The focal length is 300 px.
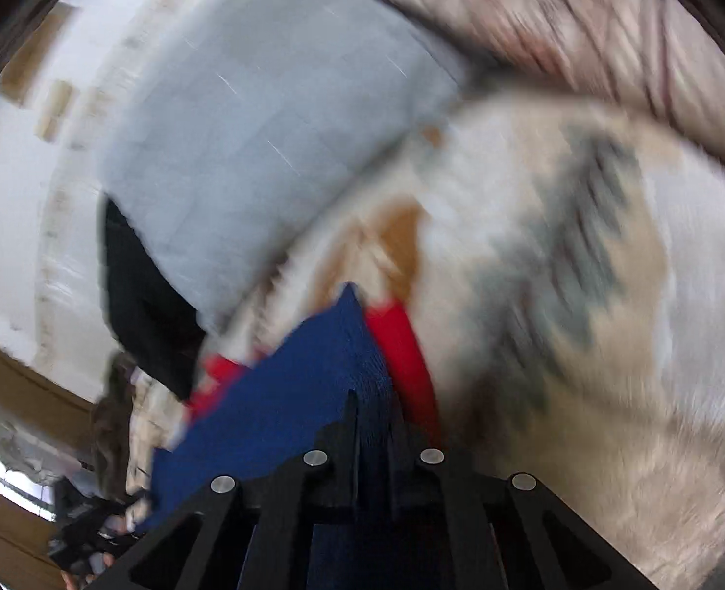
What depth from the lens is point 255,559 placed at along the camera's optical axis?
0.039 meters

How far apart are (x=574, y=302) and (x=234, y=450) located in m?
0.221

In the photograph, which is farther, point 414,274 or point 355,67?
point 355,67

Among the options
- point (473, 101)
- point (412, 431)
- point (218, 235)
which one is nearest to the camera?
point (412, 431)

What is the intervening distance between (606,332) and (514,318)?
0.123ft

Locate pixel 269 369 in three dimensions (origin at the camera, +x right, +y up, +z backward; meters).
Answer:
(-0.066, -0.052, -0.201)

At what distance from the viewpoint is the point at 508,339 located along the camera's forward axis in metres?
0.103

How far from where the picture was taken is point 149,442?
1.411ft

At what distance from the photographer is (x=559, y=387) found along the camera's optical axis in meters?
0.081

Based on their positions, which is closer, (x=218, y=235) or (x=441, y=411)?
(x=441, y=411)

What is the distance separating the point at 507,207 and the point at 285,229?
0.691 ft

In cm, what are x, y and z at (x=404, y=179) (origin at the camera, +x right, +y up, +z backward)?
(3.2, 8.9, -22.0)

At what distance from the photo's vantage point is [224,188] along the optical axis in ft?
0.869

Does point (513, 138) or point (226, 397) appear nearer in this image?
point (513, 138)

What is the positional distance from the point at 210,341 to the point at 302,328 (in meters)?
0.261

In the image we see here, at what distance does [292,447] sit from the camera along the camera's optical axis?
148 mm

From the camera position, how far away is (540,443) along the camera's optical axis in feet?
0.252

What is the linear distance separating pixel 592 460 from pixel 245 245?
0.309 meters

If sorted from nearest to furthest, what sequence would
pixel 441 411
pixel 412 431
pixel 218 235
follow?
1. pixel 412 431
2. pixel 441 411
3. pixel 218 235

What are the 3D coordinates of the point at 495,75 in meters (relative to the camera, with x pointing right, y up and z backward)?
(0.123, 0.212, -0.210)

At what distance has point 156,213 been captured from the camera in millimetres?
287

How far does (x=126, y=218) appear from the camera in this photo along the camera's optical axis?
1.014 ft

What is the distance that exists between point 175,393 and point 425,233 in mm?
420
